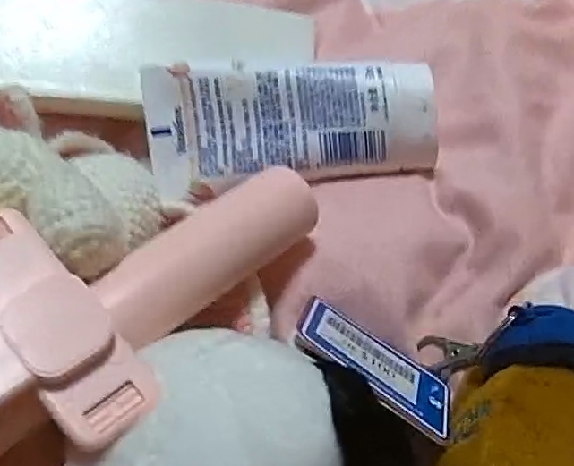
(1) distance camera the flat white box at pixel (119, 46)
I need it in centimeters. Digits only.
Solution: 27.1
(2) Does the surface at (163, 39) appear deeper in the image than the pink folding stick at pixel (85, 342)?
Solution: Yes.
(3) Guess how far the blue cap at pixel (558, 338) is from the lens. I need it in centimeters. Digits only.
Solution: 18.9
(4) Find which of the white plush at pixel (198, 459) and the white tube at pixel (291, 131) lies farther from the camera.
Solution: white tube
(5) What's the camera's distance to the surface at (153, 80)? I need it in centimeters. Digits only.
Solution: 26.4
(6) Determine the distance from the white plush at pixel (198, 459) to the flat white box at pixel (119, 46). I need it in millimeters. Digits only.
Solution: 181
